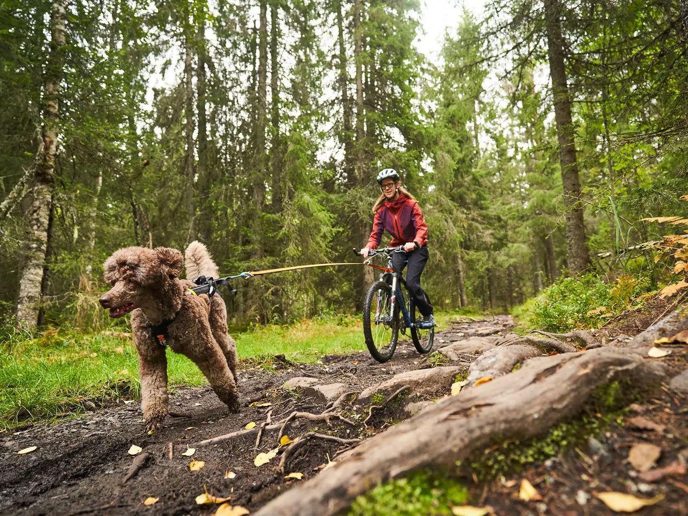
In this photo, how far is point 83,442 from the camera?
312cm

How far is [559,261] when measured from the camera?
25.0 meters

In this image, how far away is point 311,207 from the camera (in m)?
10.7

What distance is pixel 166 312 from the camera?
3.28 m

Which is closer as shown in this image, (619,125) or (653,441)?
(653,441)

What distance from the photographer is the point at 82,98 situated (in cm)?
856

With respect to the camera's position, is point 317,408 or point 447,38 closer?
point 317,408

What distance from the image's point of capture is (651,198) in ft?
14.6

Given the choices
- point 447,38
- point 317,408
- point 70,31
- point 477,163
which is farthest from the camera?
point 477,163

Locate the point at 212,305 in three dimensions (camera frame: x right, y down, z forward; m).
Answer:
(-1.46, 0.52, 4.17)

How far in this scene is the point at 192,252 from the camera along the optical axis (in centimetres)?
467

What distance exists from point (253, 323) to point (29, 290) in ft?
15.9

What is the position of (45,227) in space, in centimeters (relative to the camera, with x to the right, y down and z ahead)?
(-610, -61, 774)

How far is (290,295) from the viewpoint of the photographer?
11.8m

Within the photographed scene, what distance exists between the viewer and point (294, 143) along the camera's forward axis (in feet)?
35.8

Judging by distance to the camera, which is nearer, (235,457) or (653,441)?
(653,441)

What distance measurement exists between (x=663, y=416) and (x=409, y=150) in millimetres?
12981

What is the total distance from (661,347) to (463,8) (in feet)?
28.9

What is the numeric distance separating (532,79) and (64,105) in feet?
40.3

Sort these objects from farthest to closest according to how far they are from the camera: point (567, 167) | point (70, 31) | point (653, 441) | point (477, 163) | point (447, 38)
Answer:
point (477, 163), point (447, 38), point (70, 31), point (567, 167), point (653, 441)

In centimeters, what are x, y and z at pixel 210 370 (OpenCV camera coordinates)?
(-125, 106, 352)

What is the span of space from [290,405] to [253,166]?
30.5 ft

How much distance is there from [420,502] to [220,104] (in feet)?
42.9
